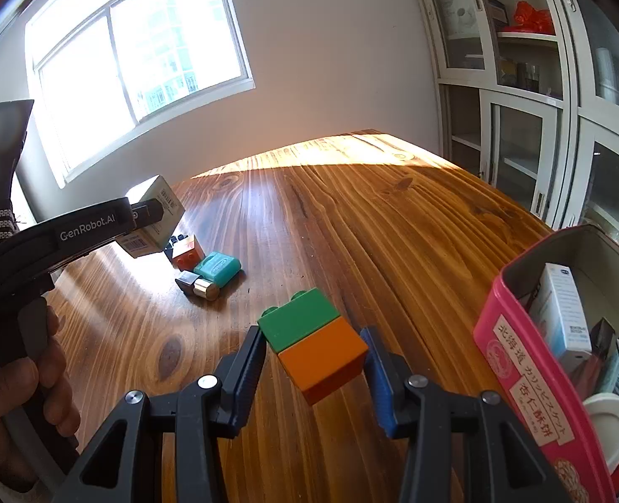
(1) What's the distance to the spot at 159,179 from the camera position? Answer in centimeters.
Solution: approximately 17.9 centimeters
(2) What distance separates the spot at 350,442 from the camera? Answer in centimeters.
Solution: approximately 12.1 centimeters
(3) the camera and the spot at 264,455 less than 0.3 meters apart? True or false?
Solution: true
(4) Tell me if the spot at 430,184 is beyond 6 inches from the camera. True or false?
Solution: true
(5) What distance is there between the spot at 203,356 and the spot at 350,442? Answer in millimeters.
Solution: approximately 139 millimeters
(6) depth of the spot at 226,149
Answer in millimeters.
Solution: approximately 1161 millimeters
